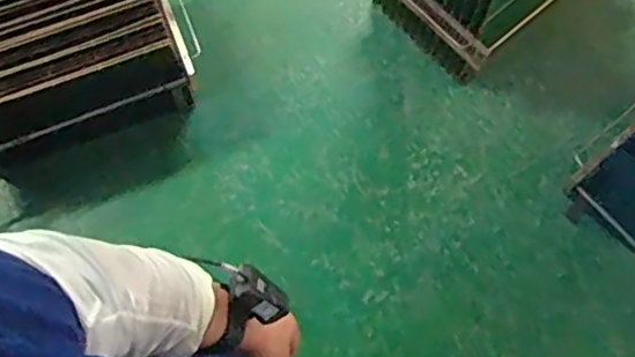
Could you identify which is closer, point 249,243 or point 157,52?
point 157,52

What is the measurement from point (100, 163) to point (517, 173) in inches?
39.86

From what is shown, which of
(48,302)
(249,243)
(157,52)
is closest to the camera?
(48,302)

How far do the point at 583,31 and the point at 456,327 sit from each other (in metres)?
0.865

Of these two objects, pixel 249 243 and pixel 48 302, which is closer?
pixel 48 302

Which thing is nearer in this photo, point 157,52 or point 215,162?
point 157,52

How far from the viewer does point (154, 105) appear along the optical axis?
1.612m

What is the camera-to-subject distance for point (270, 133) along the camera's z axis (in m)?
1.621

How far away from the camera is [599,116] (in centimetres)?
165.7

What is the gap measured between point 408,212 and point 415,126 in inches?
8.60

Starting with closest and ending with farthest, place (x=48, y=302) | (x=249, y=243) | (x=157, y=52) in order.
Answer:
(x=48, y=302) → (x=157, y=52) → (x=249, y=243)

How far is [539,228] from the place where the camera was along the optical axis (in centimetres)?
157.7

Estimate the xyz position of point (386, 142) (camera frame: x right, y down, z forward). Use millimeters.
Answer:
(174, -94, 1625)

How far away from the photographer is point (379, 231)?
1.561m

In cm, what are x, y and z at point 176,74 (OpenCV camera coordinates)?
(-31.7, -23.5, 142.8)

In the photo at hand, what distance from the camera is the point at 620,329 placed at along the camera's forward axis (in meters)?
1.547

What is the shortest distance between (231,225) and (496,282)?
0.624 m

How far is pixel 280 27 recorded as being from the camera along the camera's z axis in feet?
5.611

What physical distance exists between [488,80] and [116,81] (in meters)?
0.936

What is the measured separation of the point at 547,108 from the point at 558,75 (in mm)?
105

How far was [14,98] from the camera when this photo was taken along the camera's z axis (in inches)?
53.46

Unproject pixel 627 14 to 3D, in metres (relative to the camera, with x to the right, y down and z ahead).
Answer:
(0.851, -0.452, 1.723)

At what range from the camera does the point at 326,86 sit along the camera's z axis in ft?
5.463
